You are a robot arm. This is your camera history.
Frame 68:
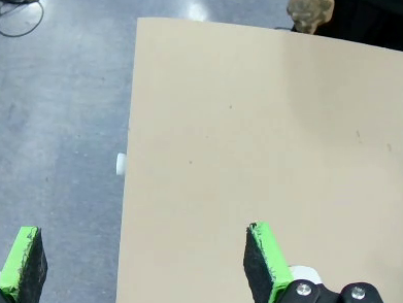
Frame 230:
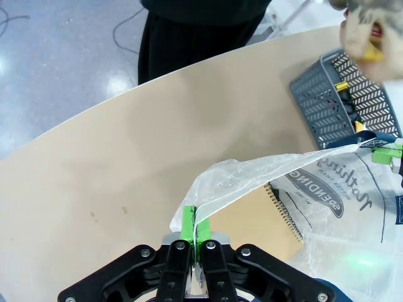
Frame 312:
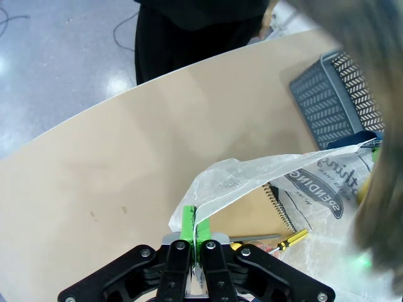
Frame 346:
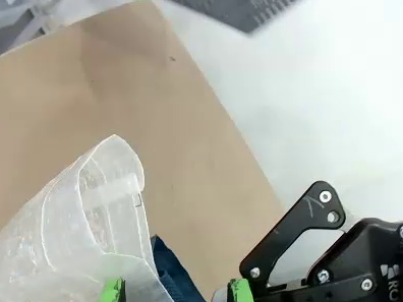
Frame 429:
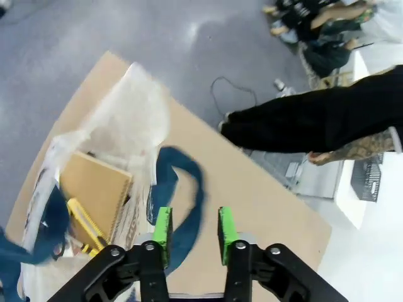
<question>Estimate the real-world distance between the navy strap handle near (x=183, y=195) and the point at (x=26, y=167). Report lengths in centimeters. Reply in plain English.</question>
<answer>That's roughly 96.6 centimetres.</answer>
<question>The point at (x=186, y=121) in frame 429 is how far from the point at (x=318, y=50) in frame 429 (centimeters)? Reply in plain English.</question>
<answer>The distance is about 227.9 centimetres.</answer>
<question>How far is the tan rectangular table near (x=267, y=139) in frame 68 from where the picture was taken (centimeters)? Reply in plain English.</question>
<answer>48.0 centimetres or so.</answer>
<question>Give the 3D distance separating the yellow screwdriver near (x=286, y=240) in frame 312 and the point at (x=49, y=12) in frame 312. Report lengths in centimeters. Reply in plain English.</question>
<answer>Somewhere around 113.9 centimetres.</answer>
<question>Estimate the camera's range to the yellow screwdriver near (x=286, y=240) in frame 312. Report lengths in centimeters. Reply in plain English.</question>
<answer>Roughly 36.9 centimetres from the viewpoint.</answer>
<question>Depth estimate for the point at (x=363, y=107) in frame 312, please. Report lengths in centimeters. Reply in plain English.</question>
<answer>It's about 42.7 centimetres away.</answer>
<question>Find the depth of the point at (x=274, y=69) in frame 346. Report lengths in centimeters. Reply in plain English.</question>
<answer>Roughly 121.5 centimetres from the viewpoint.</answer>
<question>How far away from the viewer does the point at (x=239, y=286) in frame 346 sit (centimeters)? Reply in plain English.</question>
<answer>Roughly 13.5 centimetres.</answer>
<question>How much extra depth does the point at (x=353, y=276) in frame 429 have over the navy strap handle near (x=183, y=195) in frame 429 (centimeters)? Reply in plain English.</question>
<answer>About 53.4 centimetres.</answer>
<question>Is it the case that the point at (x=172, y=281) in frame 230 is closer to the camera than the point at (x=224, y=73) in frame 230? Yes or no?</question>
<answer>yes</answer>
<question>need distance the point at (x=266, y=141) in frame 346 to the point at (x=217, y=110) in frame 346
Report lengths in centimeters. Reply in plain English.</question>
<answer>Just about 60.5 centimetres.</answer>
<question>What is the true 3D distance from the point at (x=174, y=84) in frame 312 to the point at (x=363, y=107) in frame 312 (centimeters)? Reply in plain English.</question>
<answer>About 43.2 centimetres.</answer>
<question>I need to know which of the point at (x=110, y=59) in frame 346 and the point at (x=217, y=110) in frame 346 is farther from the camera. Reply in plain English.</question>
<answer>The point at (x=217, y=110) in frame 346 lies farther out.</answer>
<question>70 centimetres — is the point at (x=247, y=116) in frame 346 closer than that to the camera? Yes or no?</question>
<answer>no</answer>
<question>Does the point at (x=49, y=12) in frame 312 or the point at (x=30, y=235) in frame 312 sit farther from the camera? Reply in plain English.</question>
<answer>The point at (x=49, y=12) in frame 312 is further away.</answer>
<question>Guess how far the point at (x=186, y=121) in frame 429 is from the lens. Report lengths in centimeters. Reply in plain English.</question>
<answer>Roughly 56.6 centimetres from the viewpoint.</answer>
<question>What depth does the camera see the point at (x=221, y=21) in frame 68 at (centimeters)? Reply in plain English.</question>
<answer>The point at (x=221, y=21) in frame 68 sits about 166.6 centimetres away.</answer>
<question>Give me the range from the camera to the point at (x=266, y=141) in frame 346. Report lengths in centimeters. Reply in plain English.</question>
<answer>It's roughly 134.5 centimetres from the lens.</answer>
